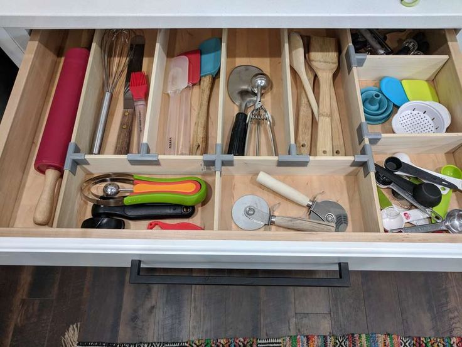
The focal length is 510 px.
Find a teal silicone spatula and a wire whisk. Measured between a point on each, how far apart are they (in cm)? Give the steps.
Teal silicone spatula: pixel (206, 88), depth ~ 109.2 cm
Wire whisk: pixel (112, 74), depth ~ 111.2 cm
Offset across the image ~ 21.1 cm
Depth offset = 111.2 - 109.2 = 2.0 cm
Total distance = sqrt(offset across the image**2 + depth offset**2) = sqrt(21.1**2 + 2.0**2) = 21.2 cm
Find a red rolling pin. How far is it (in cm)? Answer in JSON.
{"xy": [59, 129], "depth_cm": 99.0}
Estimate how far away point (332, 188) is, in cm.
101.4
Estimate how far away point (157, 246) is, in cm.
81.1
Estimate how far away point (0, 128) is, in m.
0.936
